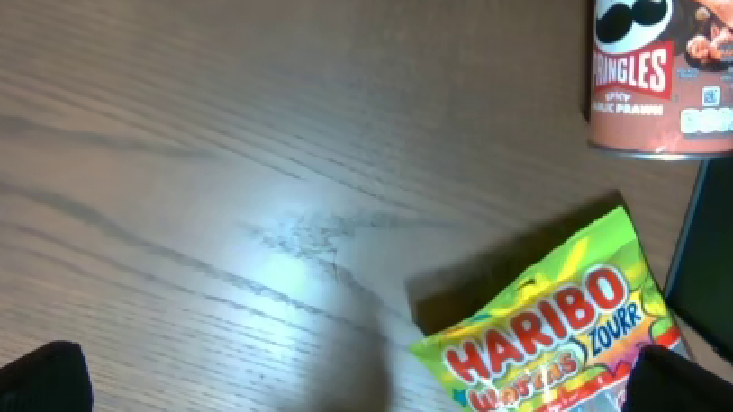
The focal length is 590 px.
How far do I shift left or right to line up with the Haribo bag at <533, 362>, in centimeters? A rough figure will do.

right 10 centimeters

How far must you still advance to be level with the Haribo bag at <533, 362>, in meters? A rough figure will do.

0.17 meters

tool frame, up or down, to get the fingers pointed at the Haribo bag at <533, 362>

down

